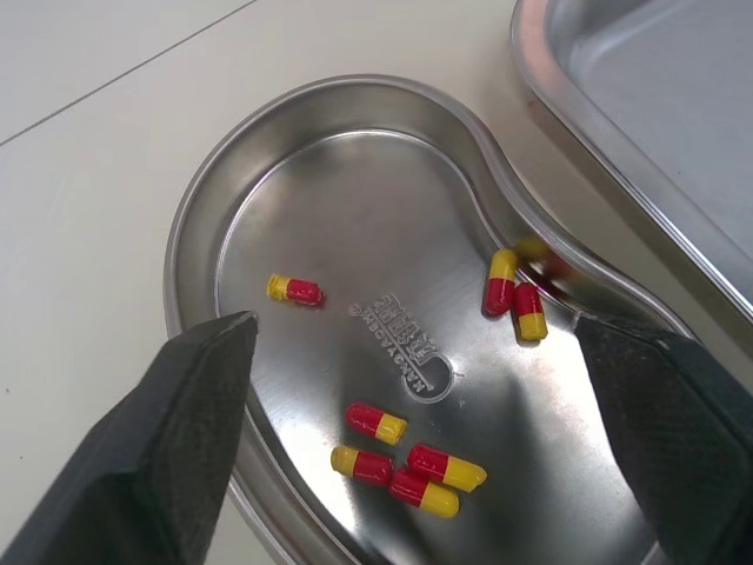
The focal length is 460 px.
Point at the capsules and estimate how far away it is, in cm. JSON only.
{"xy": [377, 421], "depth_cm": 13.5}
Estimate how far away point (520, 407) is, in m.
0.135
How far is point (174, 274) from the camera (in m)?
0.147
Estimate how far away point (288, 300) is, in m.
0.161
